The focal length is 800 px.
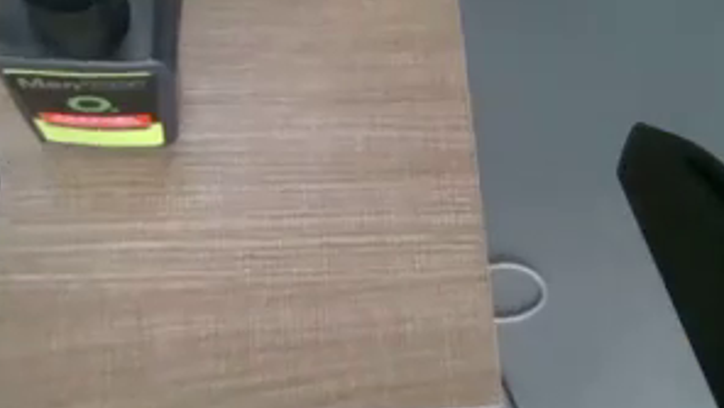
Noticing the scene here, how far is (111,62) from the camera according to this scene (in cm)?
25.9

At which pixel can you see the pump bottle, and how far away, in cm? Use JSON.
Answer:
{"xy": [81, 50], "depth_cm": 24.9}

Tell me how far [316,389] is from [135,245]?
9.9 centimetres

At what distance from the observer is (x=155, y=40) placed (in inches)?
10.37

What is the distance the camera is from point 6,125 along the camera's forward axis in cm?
33.0

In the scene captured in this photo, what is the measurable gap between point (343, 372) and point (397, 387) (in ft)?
0.079

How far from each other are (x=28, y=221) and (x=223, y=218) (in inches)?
3.33

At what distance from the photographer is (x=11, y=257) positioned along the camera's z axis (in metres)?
0.323

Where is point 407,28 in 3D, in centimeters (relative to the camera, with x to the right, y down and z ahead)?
(2.1, -8.5, 39.2)

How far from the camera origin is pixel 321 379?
13.41 inches

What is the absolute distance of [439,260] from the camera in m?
0.368

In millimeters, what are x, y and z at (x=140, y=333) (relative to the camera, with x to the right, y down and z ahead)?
(-93, 54, 326)

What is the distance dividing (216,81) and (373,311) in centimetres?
12.4

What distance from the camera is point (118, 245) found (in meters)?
0.335

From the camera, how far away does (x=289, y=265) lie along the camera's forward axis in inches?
13.66
